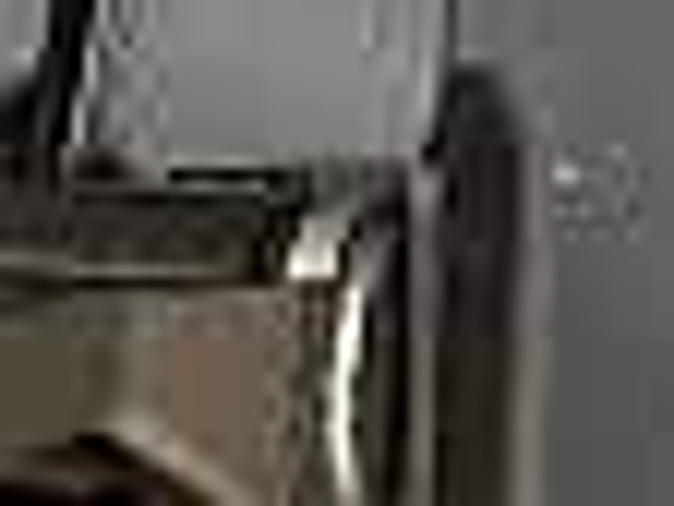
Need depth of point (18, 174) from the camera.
About 50.1 centimetres from the camera.

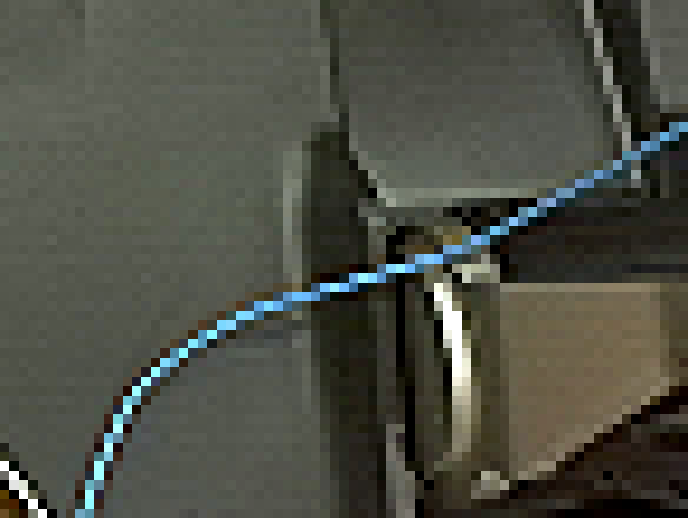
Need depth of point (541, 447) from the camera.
About 32.7 centimetres from the camera.

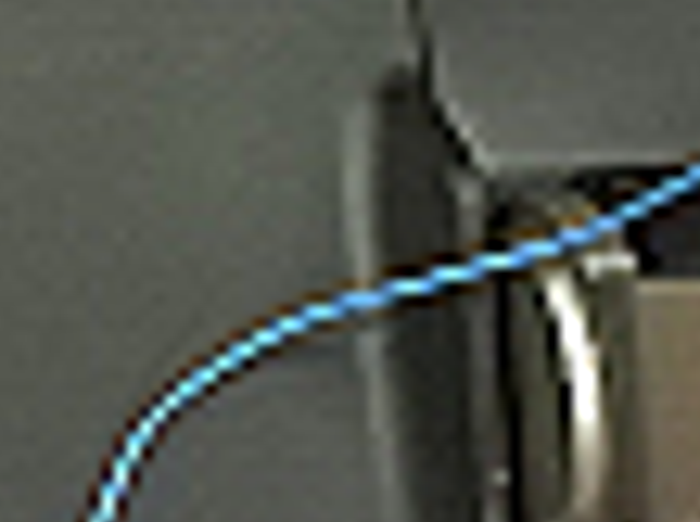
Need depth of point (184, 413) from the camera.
About 39.8 centimetres from the camera.

